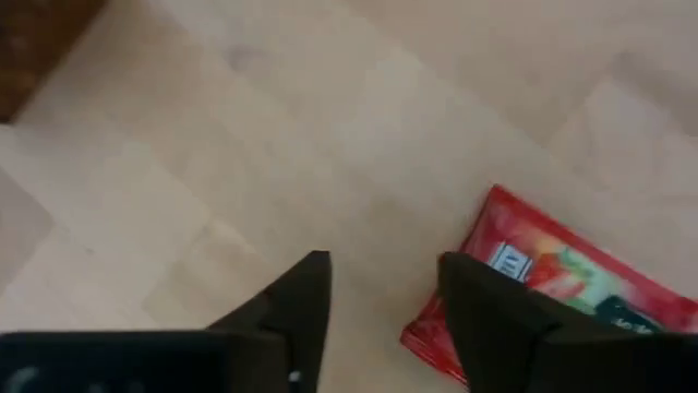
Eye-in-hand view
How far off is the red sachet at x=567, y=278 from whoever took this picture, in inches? 4.8 inches.
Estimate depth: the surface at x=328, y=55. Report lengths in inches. 5.5 inches from the camera.
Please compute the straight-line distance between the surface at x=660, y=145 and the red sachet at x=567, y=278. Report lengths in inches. I get 2.2 inches.
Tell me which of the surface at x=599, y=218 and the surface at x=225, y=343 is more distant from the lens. The more distant is the surface at x=599, y=218.
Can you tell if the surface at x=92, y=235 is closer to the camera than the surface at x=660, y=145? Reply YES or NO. NO
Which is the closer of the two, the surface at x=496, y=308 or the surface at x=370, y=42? The surface at x=496, y=308, it seems.
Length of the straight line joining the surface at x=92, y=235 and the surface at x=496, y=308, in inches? They're about 6.2 inches apart.
